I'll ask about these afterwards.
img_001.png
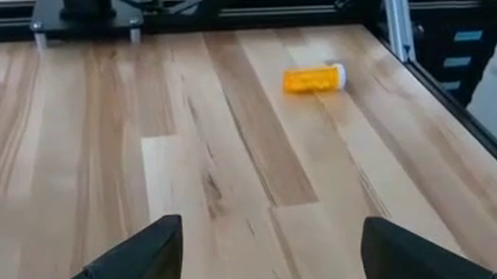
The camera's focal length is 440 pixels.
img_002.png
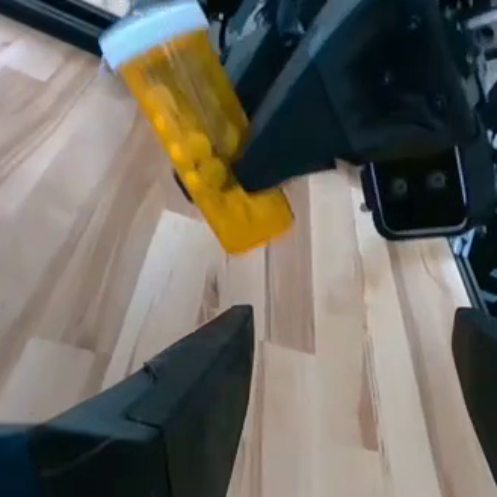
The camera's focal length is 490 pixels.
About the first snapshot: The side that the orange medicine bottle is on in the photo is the right.
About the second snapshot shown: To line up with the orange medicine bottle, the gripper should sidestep left.
